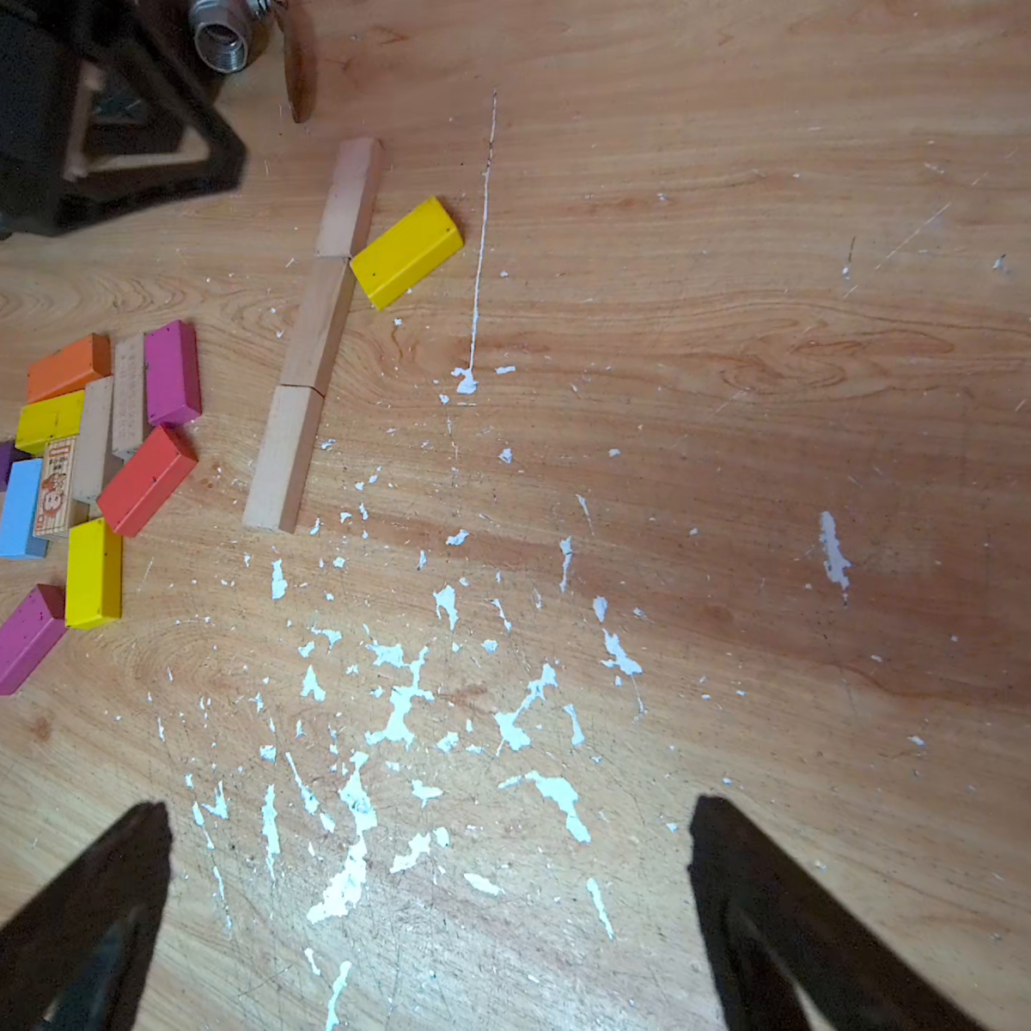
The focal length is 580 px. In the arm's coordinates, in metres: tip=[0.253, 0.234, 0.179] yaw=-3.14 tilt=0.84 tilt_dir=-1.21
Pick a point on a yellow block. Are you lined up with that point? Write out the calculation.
Yellow block: pixel (405, 252)
Going straight down, the gripper lands at: (578, 755)
Gap right in the image ≈ -0.077 m
Gap up in the image ≈ 0.240 m
Image right, in the arm's axes = (cos(yaw), sin(yaw)) = (cos(-3.14), sin(-3.14)) = (-1.000, -0.002)
Image up, in the arm's axes = (-sin(yaw), cos(yaw)) = (0.002, -1.000)
Move = gap right × image right + gap up × image up = -0.077 × (-1.000, -0.002) + 0.240 × (0.002, -1.000) = (0.077, -0.240) m
New position = tip + move = (0.253, 0.234) + (0.077, -0.240) = (0.330, -0.006) m
Distance to move = √(0.077² + (-0.240)²) = 0.252 m
Lined up (within 0.02 m)? 0.252 ≥ 0.02, so no
